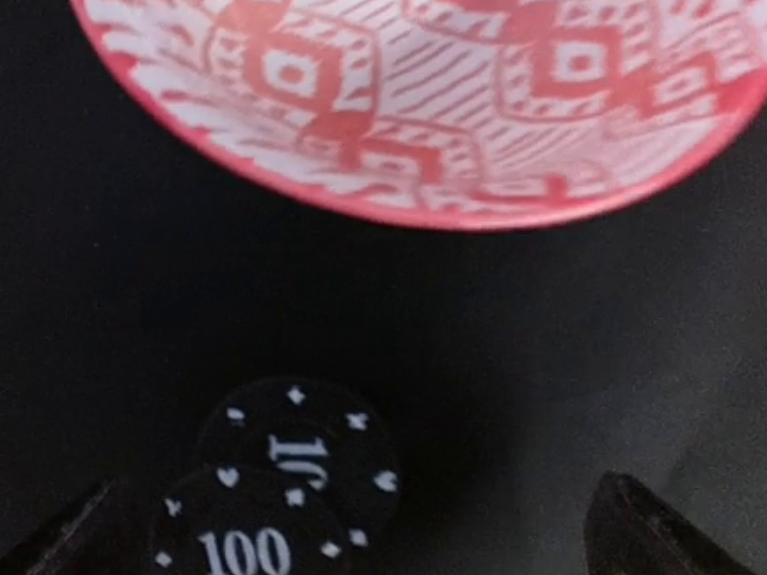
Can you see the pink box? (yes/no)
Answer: no
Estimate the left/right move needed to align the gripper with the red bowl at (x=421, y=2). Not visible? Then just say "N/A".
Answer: 1.2 centimeters right
